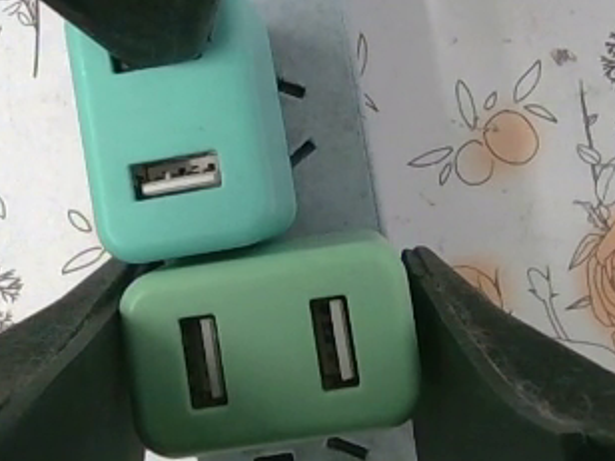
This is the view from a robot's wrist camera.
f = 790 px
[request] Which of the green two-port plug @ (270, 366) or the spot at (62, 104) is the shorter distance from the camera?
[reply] the green two-port plug @ (270, 366)
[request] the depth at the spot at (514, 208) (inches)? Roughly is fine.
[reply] roughly 7 in
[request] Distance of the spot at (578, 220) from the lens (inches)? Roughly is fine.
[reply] roughly 7 in
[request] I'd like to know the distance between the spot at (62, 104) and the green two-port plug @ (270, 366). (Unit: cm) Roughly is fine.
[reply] roughly 10 cm
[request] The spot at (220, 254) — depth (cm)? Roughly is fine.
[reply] roughly 11 cm
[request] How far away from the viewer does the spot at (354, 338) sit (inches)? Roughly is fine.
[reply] roughly 4 in
